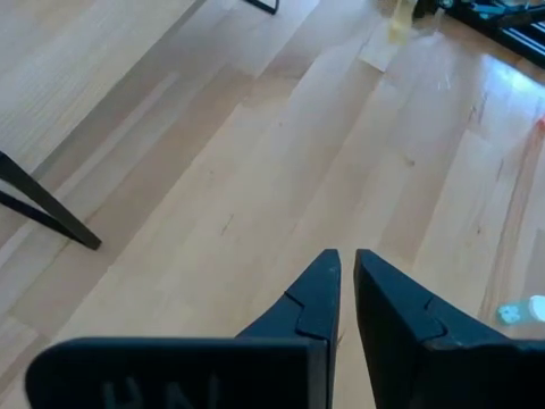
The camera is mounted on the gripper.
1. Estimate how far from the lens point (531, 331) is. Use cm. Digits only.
39.9
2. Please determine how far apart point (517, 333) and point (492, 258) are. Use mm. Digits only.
90
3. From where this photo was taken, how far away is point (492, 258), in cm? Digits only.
42.8
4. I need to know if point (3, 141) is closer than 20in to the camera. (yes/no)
yes
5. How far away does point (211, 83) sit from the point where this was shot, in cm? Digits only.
47.7
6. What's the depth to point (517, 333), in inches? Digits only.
15.6
